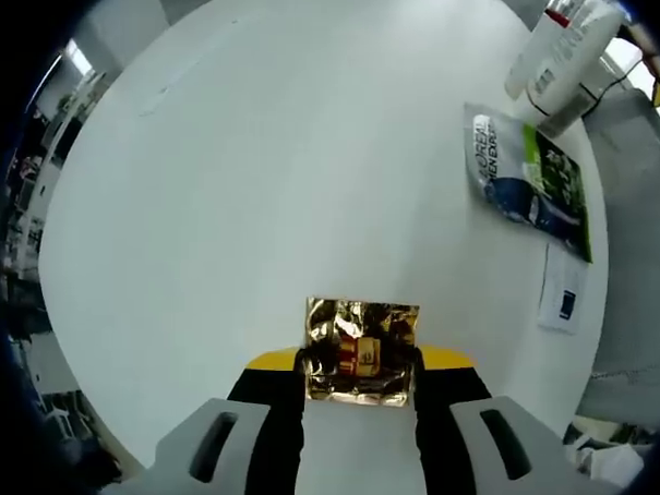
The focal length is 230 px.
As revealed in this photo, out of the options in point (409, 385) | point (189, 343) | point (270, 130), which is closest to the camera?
point (409, 385)

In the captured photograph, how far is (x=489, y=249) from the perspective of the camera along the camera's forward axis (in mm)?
124

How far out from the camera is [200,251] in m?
0.144

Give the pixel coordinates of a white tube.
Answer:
(553, 53)

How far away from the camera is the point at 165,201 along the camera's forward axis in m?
0.158

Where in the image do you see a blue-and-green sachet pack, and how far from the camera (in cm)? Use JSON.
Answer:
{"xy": [532, 183], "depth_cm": 12.4}

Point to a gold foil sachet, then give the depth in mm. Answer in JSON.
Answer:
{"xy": [361, 351], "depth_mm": 116}

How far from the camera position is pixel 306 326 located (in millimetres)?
126

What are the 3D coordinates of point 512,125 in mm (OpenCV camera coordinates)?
(162, -114, 139)

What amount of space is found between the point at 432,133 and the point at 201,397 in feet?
0.850

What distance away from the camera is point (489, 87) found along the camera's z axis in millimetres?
154

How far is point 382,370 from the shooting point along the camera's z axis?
4.36 inches

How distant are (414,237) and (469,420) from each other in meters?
0.105

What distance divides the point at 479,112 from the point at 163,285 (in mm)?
297

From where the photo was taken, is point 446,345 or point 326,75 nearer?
point 446,345

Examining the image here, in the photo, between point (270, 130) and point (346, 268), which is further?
point (270, 130)

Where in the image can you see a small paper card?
(560, 302)

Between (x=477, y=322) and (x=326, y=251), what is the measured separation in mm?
103

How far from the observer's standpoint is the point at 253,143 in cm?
15.8

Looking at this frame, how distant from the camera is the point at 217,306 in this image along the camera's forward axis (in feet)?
0.441

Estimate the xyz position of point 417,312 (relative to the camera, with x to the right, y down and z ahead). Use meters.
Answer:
(0.049, 0.037, 0.120)

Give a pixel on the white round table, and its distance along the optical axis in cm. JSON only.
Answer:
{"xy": [265, 168], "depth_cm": 15.1}
